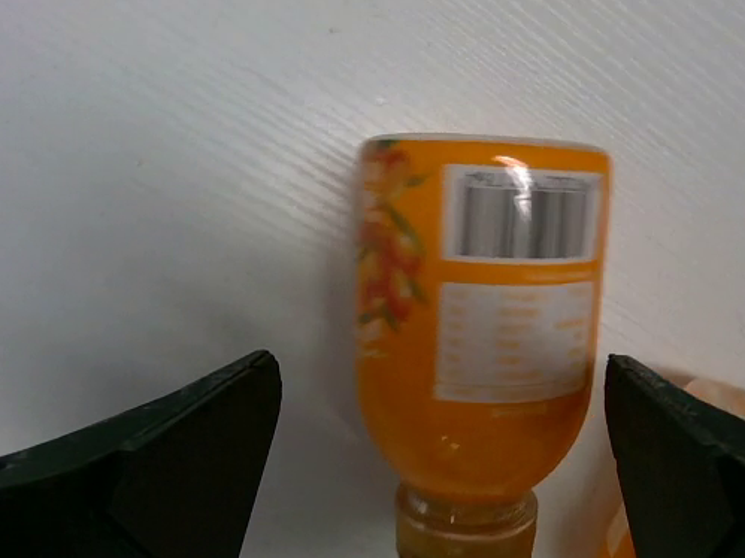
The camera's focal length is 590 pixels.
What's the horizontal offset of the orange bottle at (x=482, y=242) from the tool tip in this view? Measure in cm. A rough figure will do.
1 centimetre right
